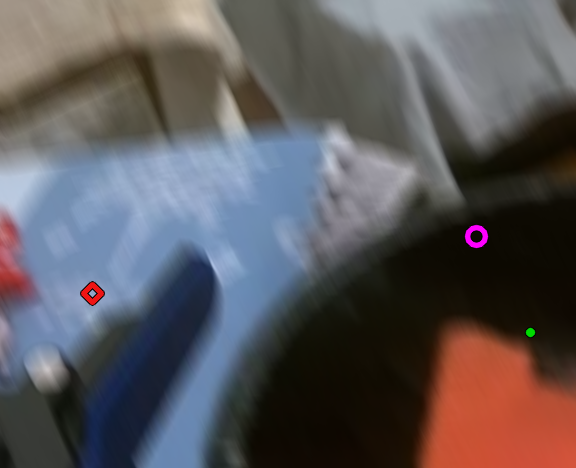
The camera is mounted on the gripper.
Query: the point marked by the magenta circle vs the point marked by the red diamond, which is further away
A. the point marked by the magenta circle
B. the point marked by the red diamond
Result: B. the point marked by the red diamond
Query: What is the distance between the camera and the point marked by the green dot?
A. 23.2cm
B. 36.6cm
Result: B. 36.6cm
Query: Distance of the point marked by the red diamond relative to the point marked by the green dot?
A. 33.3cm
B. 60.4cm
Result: A. 33.3cm
